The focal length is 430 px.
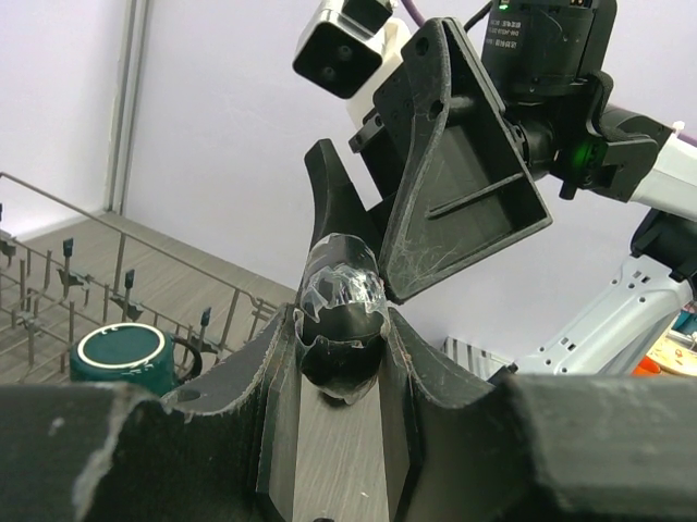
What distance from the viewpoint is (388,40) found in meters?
0.234

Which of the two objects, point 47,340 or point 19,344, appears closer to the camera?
point 19,344

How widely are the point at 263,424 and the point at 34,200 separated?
2.590 feet

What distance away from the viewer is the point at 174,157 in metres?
0.810

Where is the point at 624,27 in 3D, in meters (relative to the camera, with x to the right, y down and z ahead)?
(0.383, -0.329, 0.589)

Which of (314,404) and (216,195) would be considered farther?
(216,195)

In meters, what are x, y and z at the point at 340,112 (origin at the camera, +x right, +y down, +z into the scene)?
(-0.015, -0.253, 0.715)

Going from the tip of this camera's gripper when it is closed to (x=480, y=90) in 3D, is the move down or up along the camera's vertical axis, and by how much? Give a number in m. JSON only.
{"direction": "up", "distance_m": 0.091}

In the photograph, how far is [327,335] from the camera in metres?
0.114

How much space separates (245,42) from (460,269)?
2.283 ft

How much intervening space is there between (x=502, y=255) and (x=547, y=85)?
1.764ft

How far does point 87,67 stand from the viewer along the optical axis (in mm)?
679

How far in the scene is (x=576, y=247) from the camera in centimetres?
71.2

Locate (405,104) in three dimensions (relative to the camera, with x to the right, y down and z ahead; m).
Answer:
(0.028, -0.079, 0.213)

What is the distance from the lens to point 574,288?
73.8 centimetres

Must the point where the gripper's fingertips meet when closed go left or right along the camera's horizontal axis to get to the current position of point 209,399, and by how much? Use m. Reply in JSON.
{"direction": "left", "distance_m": 0.019}

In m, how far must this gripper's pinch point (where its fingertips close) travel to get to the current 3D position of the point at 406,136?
0.112

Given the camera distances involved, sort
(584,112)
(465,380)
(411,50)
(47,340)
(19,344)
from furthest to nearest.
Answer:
(47,340)
(19,344)
(584,112)
(411,50)
(465,380)

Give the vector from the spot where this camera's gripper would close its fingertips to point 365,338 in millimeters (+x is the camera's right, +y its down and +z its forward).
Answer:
(8, 2, -35)

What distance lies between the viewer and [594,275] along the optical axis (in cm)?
72.2

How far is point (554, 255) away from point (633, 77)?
0.285m

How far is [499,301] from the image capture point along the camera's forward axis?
30.57 inches

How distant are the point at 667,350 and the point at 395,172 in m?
0.995

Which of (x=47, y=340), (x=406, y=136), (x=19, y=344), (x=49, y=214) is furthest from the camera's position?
(x=49, y=214)

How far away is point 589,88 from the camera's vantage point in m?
0.257

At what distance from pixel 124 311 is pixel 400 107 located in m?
0.418

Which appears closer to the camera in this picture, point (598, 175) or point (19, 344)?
point (598, 175)
